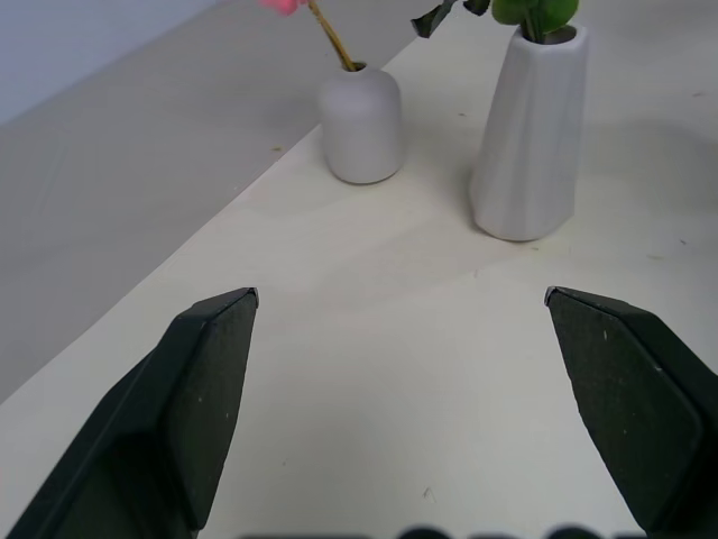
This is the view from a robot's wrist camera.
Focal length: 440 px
What does the white vase at [522, 190] measure across (millimeters)? Format: JSON -> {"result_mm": 59}
Work out how far the white vase at [522, 190] is from the camera's viewpoint. (in millimeters) Format: JSON -> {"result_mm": 299}
